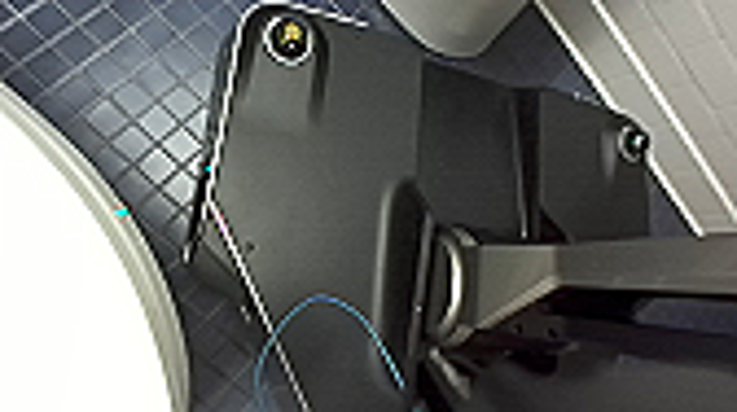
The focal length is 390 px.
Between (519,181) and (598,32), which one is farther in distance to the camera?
(598,32)

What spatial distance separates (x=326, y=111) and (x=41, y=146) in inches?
10.86

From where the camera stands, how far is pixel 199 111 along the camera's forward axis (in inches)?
26.61

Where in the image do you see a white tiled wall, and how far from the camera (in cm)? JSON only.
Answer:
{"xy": [682, 89], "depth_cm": 86.6}

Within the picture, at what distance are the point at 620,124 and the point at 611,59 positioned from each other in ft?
1.44

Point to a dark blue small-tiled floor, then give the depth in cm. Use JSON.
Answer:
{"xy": [120, 120], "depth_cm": 63.9}

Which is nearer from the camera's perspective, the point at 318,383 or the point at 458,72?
the point at 318,383

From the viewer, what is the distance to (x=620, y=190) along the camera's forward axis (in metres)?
0.59

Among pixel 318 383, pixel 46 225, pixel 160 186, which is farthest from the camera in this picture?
pixel 160 186

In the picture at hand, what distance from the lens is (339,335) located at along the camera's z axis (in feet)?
1.37

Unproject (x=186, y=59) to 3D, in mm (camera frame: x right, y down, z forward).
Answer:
(-303, -271, 675)

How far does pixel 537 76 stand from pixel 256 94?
73.3 cm

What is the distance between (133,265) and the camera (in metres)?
0.26

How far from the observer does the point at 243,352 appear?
0.68m

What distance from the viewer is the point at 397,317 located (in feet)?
1.43

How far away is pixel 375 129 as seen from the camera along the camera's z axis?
471mm

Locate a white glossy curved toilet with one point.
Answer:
(54, 287)

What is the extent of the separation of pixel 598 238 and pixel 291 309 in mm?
449

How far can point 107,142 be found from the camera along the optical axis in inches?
24.87

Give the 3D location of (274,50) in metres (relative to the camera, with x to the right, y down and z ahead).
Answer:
(-0.097, -0.183, 0.432)
